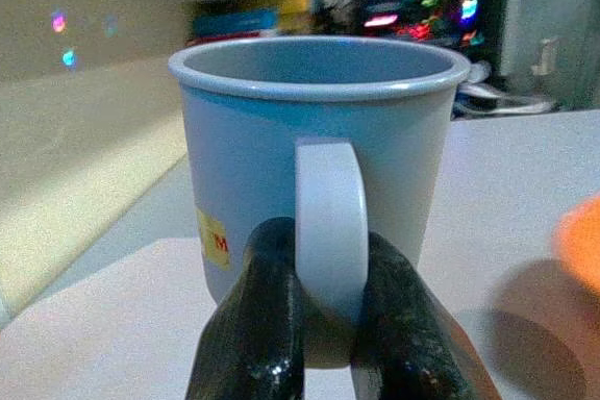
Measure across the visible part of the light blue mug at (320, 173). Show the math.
Real span ≈ 6.9 cm
Opposite edges: (188, 153), (433, 190)
Apparent span = √((433 - 188)² + (190 - 153)²) = 248 px
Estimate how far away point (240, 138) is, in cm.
9.6
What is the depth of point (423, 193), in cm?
11.5
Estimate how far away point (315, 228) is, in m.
0.070
